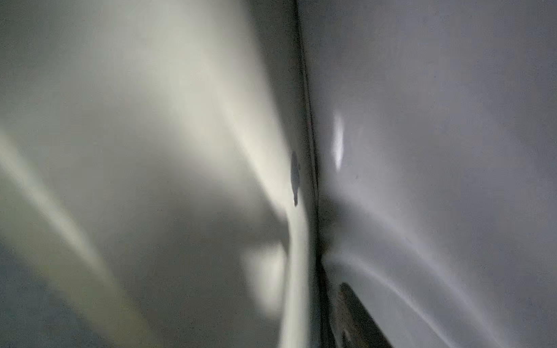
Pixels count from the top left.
- Camera distance of pixel 358,331?
- approx. 69 millimeters
- Camera distance of pixel 336,307?
- approx. 93 millimeters
- Camera distance of pixel 188,343?
- approx. 62 millimeters
- Camera distance of pixel 366,346?
- approx. 64 millimeters
